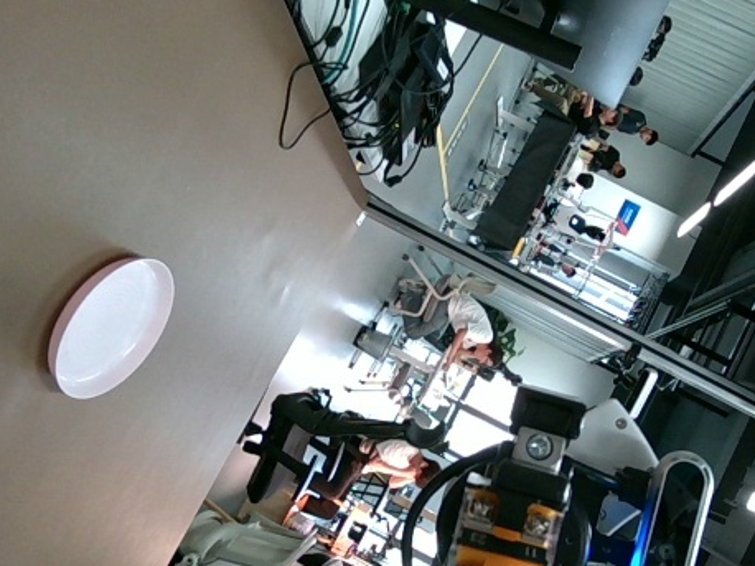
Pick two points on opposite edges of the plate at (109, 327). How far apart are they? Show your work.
True size ~ 18.0 cm
Opposite edges: (56, 380), (167, 269)
Size in pixels = sqrt((167 - 56)**2 + (380 - 269)**2) = 157 px
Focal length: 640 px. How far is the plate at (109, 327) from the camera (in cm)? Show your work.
Depth = focal length * true size / size in pixels = 640 * 18.0 / 157 = 73.4 cm
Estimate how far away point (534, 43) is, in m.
1.004
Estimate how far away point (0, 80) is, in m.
0.486
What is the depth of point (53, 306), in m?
0.659
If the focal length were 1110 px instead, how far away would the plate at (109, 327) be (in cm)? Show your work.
Depth = focal length * true size / size in pixels = 1110 * 18.0 / 157 = 127.3 cm
